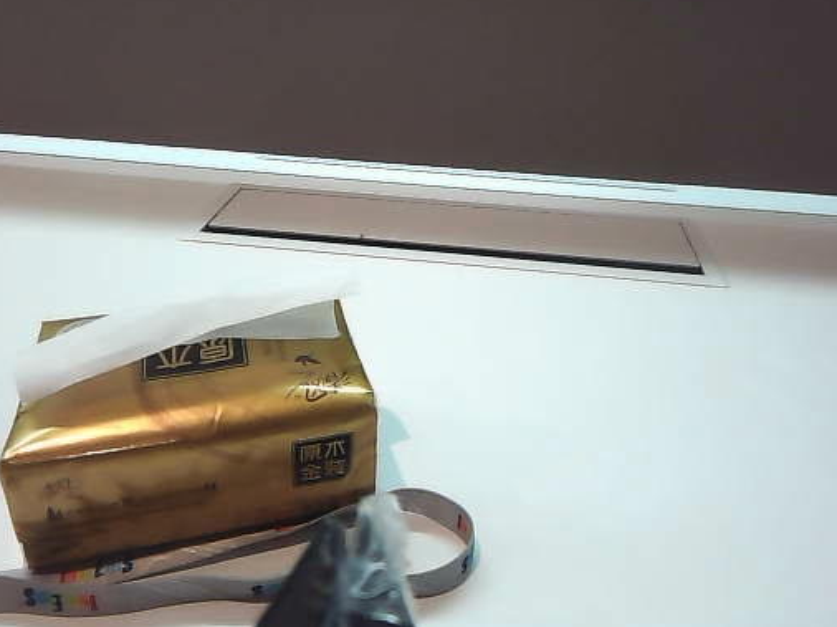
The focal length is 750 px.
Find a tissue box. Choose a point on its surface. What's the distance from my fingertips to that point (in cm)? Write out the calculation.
Where the fingertips would meet: at (352, 530), depth ≈ 9.6 cm
Tissue box: at (209, 439), depth ≈ 27.8 cm
Forward = object depth - fingertip depth = 27.8 - 9.6 = 18.2 cm
Right of the fingertips ≈ -7.0 cm
Down from the fingertips ≈ 3.7 cm
Straight-line distance = √(forward² + right² + down²) = √(18.2² + (-7.0)² + 3.7²) = 19.8 cm
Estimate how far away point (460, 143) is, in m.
0.645
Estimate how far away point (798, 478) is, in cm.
35.1
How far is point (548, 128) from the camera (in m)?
0.631
